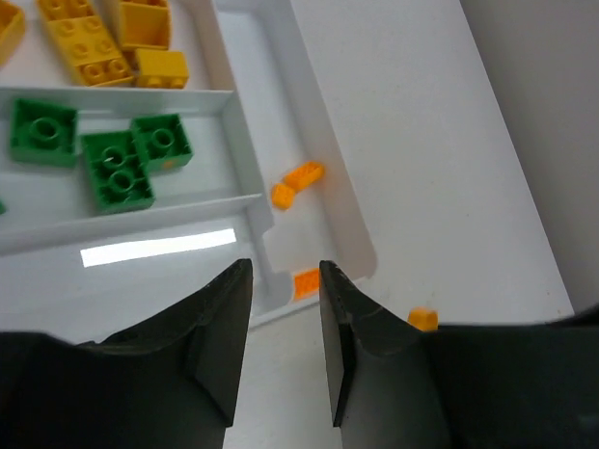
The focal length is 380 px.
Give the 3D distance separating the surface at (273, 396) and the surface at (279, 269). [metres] 0.093 m
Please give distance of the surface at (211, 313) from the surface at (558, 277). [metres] 0.604 m
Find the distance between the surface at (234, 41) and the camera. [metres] 0.332 m
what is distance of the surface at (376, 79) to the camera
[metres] 0.429 m
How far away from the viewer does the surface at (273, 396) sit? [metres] 0.271 m
